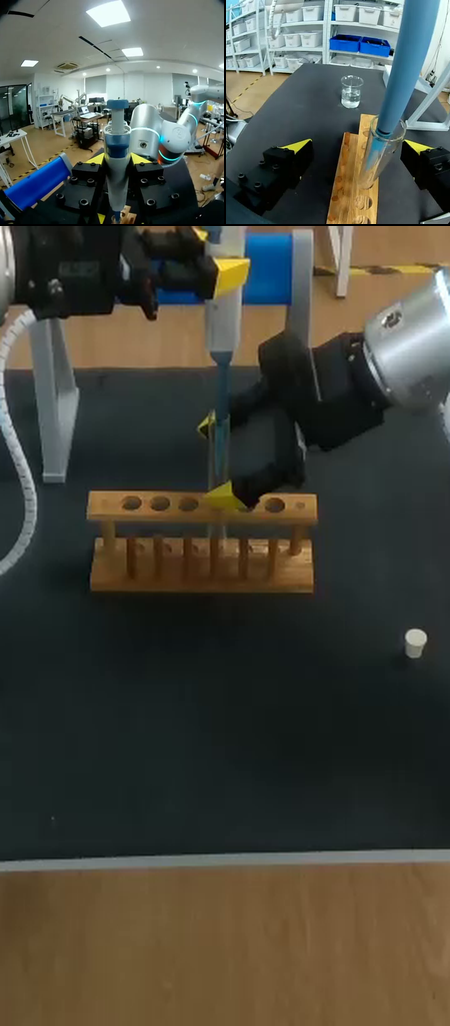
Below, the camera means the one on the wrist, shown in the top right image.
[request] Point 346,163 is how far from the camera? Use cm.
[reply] 24.2 centimeters
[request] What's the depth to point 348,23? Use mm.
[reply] 1320 millimeters
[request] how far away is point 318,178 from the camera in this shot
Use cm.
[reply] 23.1 centimeters
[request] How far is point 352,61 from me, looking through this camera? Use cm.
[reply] 184.7 centimeters
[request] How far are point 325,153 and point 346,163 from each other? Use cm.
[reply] 5.6 centimeters
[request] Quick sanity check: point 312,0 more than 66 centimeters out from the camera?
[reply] yep
